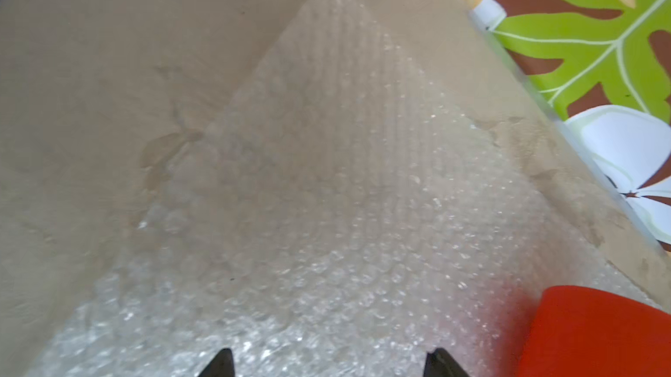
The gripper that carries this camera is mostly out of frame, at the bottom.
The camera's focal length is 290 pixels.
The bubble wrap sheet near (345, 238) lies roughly 6.8 cm from the fingertips.
